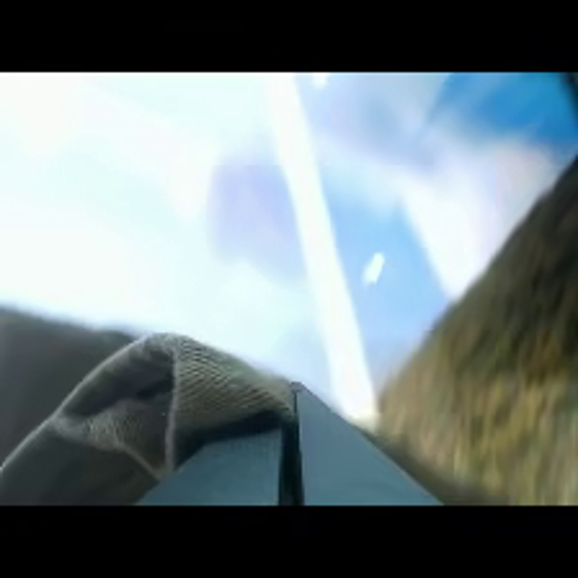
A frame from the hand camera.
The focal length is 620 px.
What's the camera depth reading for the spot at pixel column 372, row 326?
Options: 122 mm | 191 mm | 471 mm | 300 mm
471 mm
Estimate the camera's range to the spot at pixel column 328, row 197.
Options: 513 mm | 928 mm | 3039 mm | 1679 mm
513 mm
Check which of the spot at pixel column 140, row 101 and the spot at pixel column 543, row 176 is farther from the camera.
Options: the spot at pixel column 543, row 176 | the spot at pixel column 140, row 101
the spot at pixel column 543, row 176
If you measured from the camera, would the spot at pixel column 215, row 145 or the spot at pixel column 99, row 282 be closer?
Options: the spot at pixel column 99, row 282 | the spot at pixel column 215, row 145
the spot at pixel column 99, row 282
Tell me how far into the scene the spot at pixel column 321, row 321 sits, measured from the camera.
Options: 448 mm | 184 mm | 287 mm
448 mm
